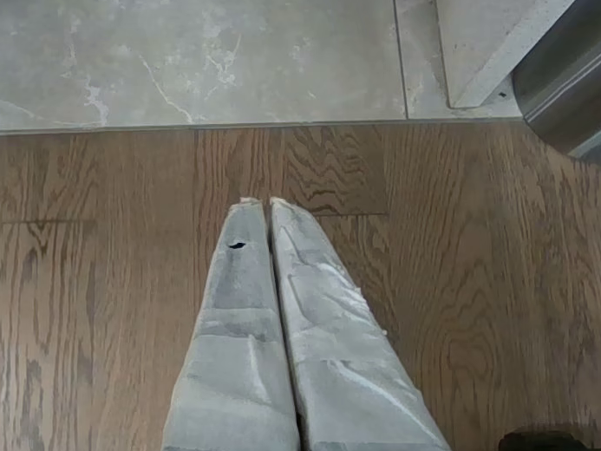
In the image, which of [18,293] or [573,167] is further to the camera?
[573,167]

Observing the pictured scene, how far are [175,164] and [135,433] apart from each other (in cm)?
35.4

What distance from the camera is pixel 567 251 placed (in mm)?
799

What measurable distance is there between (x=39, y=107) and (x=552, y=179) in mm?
716

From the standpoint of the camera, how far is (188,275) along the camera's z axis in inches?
28.42

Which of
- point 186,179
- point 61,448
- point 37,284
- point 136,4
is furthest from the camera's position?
point 136,4

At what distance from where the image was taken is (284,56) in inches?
32.54

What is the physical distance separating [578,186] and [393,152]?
0.254 metres

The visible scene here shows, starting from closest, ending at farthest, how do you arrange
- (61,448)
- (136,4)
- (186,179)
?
(61,448) < (186,179) < (136,4)

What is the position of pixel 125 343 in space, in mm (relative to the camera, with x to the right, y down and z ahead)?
(-223, 150, 686)

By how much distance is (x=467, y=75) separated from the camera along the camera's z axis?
0.773 metres

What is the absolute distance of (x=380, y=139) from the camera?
81.0 centimetres

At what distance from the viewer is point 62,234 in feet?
2.335

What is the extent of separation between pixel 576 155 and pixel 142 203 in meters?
0.589

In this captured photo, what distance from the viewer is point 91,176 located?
739 millimetres

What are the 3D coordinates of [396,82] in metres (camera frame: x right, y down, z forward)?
(0.131, -0.201, 0.837)

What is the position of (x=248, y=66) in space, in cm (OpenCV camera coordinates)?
(-7.8, -22.7, 81.5)

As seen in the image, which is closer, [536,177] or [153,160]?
[153,160]

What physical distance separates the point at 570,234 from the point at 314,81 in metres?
0.400

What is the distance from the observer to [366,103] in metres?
0.822

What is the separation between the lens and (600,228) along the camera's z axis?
2.673ft

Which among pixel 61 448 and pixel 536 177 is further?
pixel 536 177

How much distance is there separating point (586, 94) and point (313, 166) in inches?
13.16
